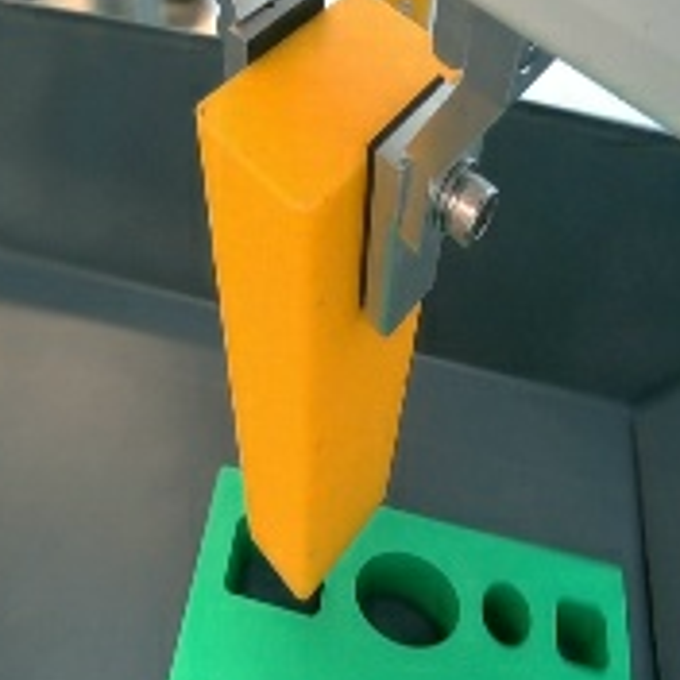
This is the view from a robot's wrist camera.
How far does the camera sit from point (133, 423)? The camera is 412 mm from point (133, 423).
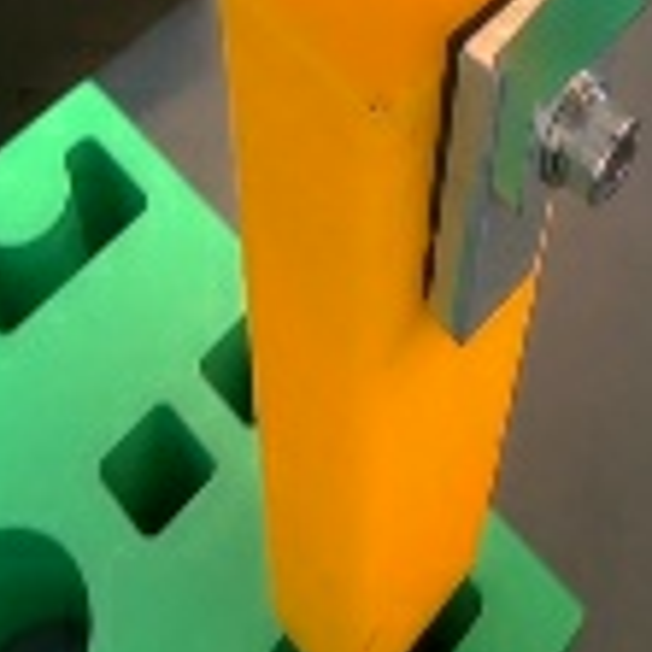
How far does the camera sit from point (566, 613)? The camera is 246 mm from point (566, 613).
